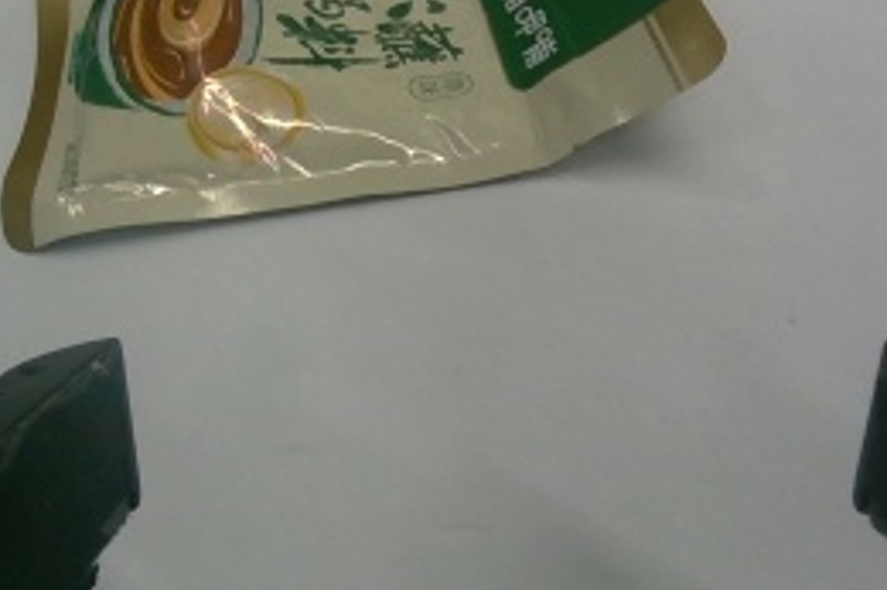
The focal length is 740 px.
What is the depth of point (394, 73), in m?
0.201
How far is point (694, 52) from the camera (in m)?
0.171
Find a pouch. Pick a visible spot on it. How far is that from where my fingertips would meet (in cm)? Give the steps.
Where the fingertips would meet: at (486, 363), depth ≈ 11.2 cm
Pouch: at (359, 56), depth ≈ 20.3 cm
Ahead = object depth − fingertip depth = 20.3 − 11.2 = 9.1 cm
Right of the fingertips ≈ -2.8 cm
Down from the fingertips ≈ -7.9 cm
Straight-line distance = √(ahead² + right² + down²) = √(9.1² + (-2.8)² + (-7.9)²) = 12.4 cm
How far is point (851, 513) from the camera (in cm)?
14.0
